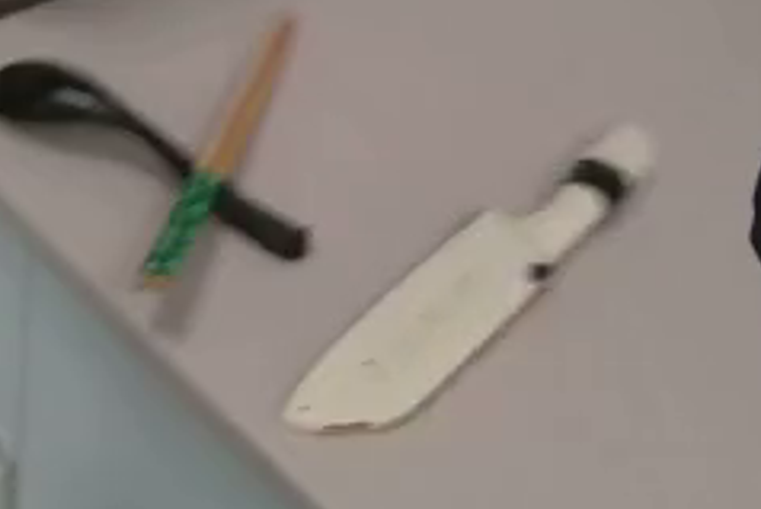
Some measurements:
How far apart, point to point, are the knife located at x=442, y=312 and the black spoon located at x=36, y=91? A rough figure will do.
They're about 8 in apart.
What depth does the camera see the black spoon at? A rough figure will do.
It's about 18 in away.
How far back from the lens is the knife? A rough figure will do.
Roughly 17 in from the viewpoint.
